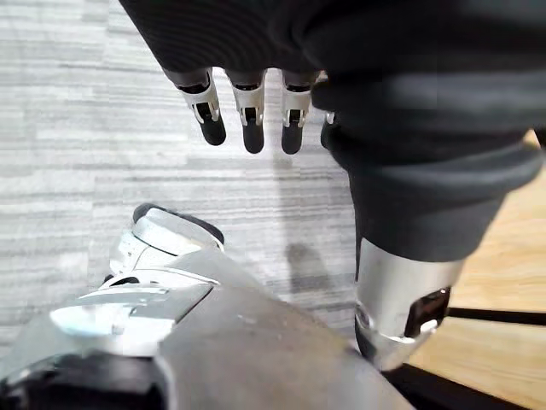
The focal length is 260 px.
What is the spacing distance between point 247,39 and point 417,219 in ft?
0.232

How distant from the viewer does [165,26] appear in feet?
0.254

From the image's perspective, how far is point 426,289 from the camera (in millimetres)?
75

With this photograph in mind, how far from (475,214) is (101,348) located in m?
0.168

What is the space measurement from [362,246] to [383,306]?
0.068 feet

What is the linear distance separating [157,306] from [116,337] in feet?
0.083

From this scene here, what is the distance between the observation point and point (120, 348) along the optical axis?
0.424ft

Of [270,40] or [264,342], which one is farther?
[264,342]

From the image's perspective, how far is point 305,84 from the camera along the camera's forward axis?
15.3 cm

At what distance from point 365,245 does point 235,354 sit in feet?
0.250

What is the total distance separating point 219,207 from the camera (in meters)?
0.823

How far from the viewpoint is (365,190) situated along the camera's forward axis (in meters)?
0.069

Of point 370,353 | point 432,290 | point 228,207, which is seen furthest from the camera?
point 228,207

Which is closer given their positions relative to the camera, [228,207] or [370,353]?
[370,353]

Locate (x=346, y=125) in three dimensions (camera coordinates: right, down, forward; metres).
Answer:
(0.017, -0.022, 0.065)

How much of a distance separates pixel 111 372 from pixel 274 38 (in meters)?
0.155

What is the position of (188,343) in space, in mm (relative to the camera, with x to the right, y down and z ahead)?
(-43, 61, 121)

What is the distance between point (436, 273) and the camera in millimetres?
72

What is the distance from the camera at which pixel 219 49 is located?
0.084 metres

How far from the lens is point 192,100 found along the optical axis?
0.149m

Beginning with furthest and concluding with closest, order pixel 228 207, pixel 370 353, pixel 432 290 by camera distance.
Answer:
1. pixel 228 207
2. pixel 370 353
3. pixel 432 290

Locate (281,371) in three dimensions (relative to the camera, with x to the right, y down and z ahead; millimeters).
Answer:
(1, 64, 105)

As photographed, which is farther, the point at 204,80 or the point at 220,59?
the point at 204,80
